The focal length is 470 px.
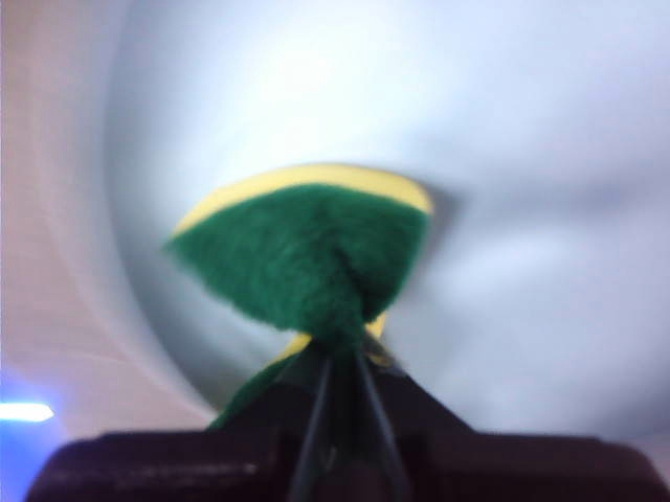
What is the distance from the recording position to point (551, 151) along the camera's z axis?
18.5cm

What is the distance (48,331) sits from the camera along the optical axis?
0.196 metres

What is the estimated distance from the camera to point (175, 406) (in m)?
0.199

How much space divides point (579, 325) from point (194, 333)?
159mm

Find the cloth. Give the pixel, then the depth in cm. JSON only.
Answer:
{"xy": [305, 252], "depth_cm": 17.6}

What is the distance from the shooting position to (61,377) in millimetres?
197

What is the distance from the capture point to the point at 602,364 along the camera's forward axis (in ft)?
0.638

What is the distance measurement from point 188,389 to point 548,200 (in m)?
0.167

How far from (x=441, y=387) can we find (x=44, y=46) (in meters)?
0.216

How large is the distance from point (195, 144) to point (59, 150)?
56mm

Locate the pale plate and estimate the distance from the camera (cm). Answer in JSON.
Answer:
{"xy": [544, 157], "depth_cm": 18.6}

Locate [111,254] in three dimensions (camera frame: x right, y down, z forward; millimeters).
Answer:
(-96, 2, 196)

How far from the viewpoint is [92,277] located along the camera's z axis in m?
0.196

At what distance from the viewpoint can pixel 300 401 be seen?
0.090 metres

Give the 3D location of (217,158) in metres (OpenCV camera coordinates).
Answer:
(-0.052, -0.037, 0.193)

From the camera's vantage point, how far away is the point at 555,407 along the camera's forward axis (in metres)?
0.196
